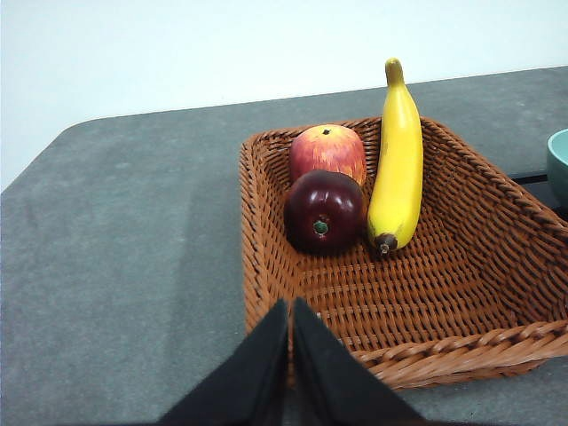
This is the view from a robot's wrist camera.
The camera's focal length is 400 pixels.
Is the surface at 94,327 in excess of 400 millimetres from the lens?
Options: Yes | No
No
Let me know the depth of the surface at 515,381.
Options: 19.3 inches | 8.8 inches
8.8 inches
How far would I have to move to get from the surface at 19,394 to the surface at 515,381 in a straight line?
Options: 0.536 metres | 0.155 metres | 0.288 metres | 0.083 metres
0.288 metres
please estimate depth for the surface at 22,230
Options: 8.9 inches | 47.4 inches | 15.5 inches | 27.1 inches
15.5 inches
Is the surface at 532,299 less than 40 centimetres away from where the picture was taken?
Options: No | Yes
Yes
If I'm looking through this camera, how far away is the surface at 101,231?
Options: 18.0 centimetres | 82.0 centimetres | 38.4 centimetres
38.4 centimetres
